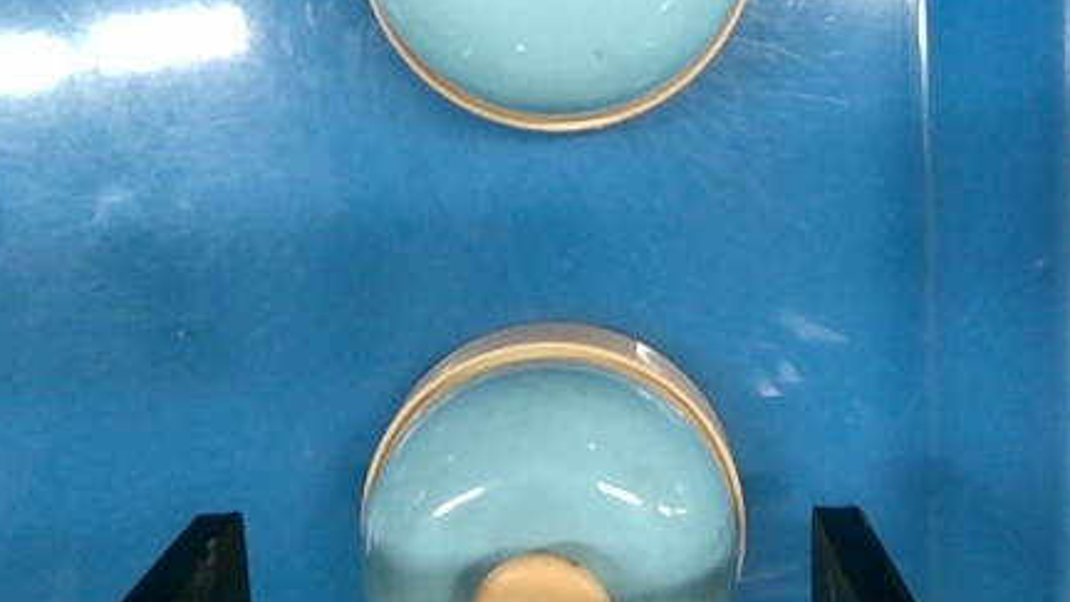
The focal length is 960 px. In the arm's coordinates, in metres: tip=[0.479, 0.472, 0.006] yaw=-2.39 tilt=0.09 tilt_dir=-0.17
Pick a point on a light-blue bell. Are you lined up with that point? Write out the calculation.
Light-blue bell: pixel (551, 536)
Where the gripper would land: (530, 526)
Error right in the image ≈ 0.007 m
Error up in the image ≈ 0.012 m
Image right, in the arm's axes = (cos(yaw), sin(yaw)) = (cos(-2.39), sin(-2.39)) = (-0.731, -0.683)
Image up, in the arm's axes = (-sin(yaw), cos(yaw)) = (0.683, -0.731)
Move = error right × image right + error up × image up = 0.007 × (-0.731, -0.683) + 0.012 × (0.683, -0.731) = (0.003, -0.014) m
Goal = tip + move = (0.479, 0.472) + (0.003, -0.014) = (0.482, 0.458) m
Length of the move = √(0.003² + (-0.014)²) = 0.014 m
Lined up (within 0.02 m)? 0.014 < 0.02, so yes
